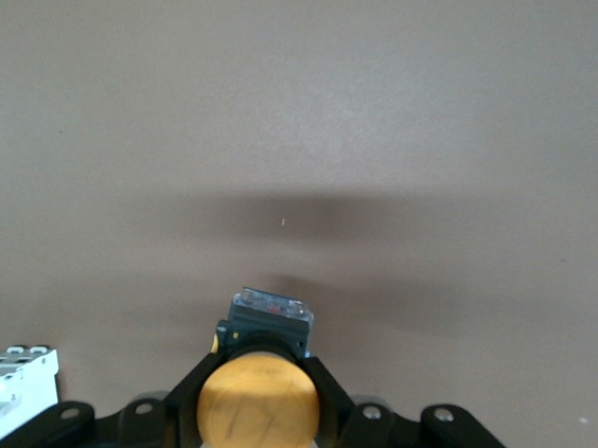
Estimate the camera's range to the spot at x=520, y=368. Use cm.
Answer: around 26.2 centimetres
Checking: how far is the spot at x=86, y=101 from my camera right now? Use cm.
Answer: around 25.6 centimetres
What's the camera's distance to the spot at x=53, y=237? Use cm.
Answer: around 27.1 centimetres
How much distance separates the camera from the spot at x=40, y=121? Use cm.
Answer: around 26.0 centimetres
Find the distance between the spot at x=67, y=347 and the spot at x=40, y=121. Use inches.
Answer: around 6.1 inches
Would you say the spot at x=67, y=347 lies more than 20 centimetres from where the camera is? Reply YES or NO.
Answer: YES
